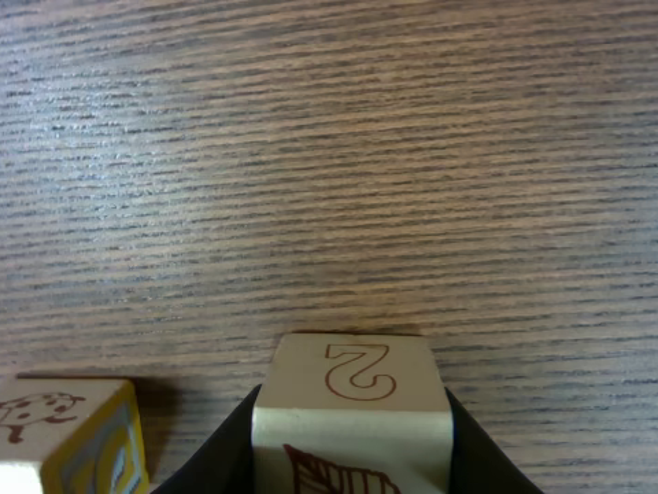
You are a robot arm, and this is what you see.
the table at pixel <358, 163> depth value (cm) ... 8.9
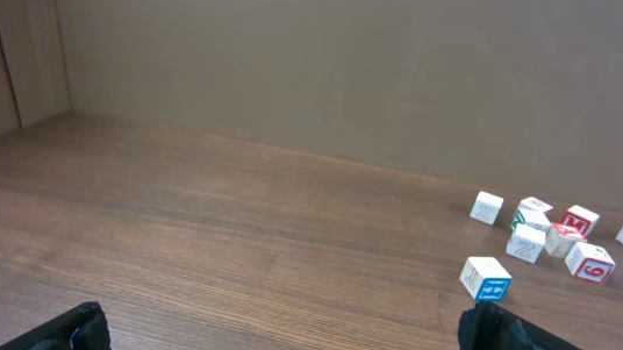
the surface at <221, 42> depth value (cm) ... 59.0
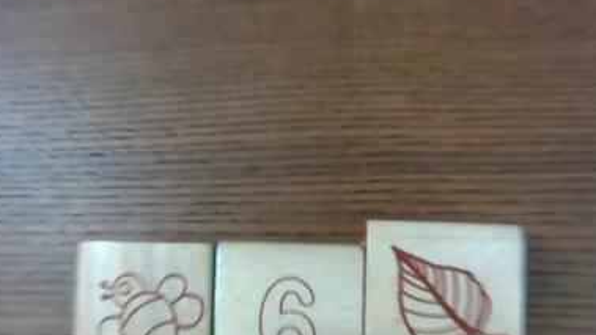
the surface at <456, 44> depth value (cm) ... 13.8
